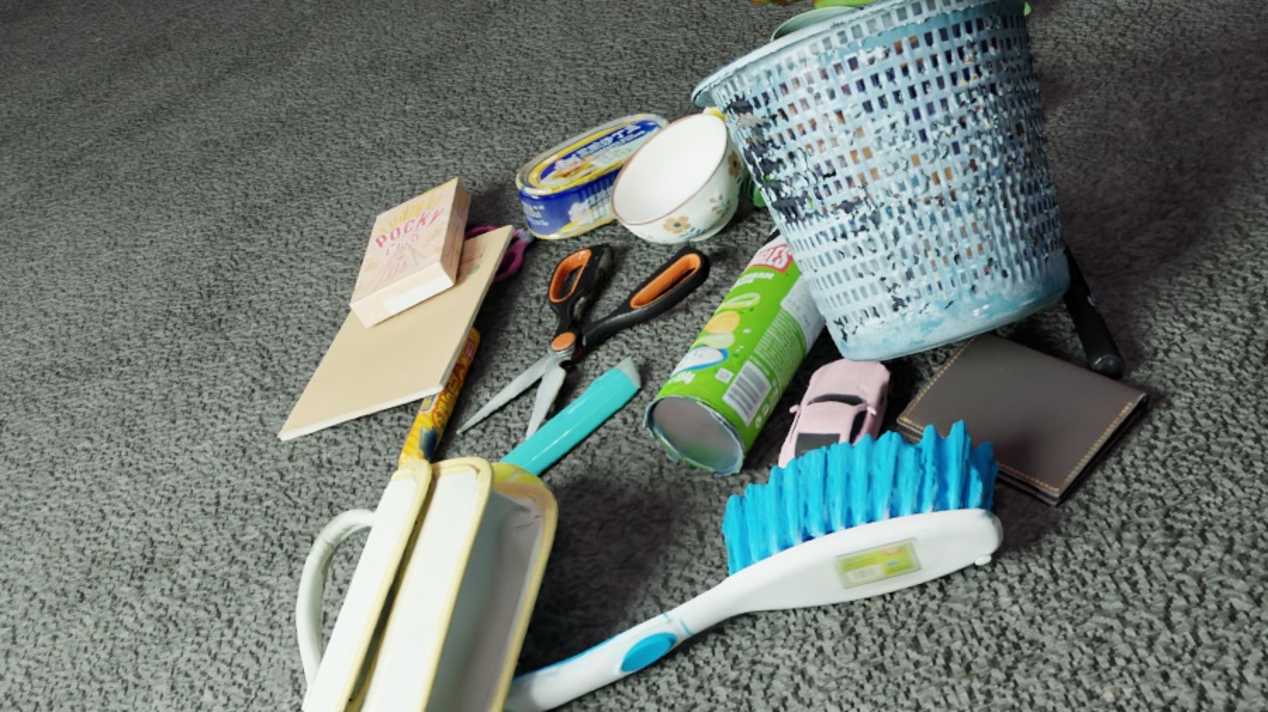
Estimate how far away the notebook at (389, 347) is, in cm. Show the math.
Edge pixels: (280, 439), (510, 227)
Actual span parallel to the image plane ≈ 24.7 cm
Apparent span = √((510 − 280)² + (439 − 227)²) = 313 px
Focal length ≈ 1290 px
Distance from the camera = focal length × actual span ÷ apparent span = 1290 × 24.7 ÷ 313 = 101.8 cm
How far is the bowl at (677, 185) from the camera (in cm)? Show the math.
Edge pixels: (683, 117), (682, 243)
Actual span parallel to the image plane ≈ 10.1 cm
Apparent span = √((683 − 682)² + (243 − 117)²) = 126 px
Distance from the camera = focal length × actual span ÷ apparent span = 1290 × 10.1 ÷ 126 = 103.4 cm
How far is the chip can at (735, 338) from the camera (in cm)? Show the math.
Edge pixels: (796, 263), (675, 460)
Actual span parallel to the image plane ≈ 15.6 cm
Apparent span = √((796 − 675)² + (460 − 263)²) = 231 px
Distance from the camera = focal length × actual span ÷ apparent span = 1290 × 15.6 ÷ 231 = 87.1 cm
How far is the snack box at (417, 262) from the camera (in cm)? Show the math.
Edge pixels: (458, 178), (365, 326)
Actual span parallel to the image plane ≈ 14.7 cm
Apparent span = √((458 − 365)² + (326 − 178)²) = 175 px
Distance from the camera = focal length × actual span ÷ apparent span = 1290 × 14.7 ÷ 175 = 108.4 cm
